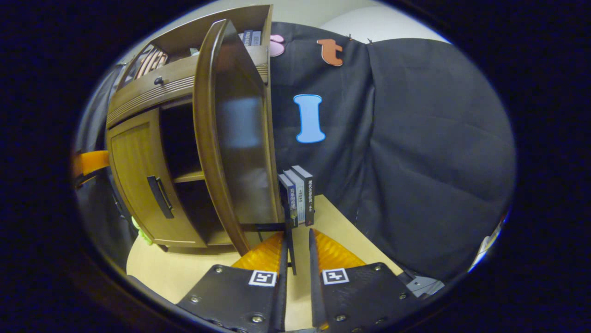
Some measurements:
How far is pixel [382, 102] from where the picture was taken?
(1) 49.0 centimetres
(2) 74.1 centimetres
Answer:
2
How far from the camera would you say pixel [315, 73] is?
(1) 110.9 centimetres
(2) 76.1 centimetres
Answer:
2
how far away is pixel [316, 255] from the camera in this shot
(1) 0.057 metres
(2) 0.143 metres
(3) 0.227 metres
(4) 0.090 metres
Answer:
4
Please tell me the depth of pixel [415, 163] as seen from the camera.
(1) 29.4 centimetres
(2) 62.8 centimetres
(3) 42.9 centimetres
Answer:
2
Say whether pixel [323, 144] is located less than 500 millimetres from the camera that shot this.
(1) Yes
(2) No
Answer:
2
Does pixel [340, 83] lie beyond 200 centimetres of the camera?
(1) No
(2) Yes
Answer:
1
